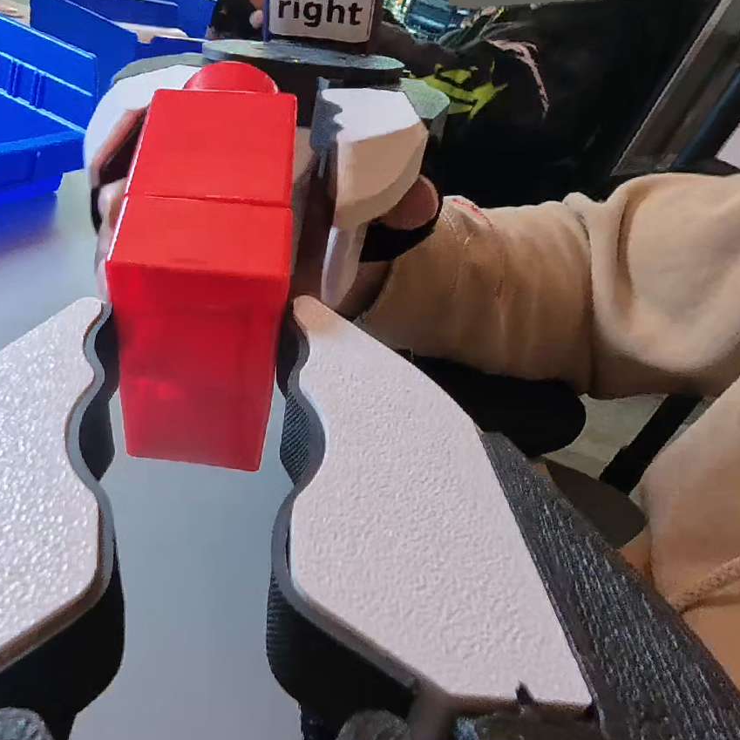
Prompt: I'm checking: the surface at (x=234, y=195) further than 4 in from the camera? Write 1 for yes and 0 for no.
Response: 1

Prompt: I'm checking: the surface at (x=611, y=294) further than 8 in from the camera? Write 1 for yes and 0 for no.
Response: 1

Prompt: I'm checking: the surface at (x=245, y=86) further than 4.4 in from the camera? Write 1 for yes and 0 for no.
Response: 1

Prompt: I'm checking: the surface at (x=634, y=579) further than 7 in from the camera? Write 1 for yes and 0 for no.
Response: 0

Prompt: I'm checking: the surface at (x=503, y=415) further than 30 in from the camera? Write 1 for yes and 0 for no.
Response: 0

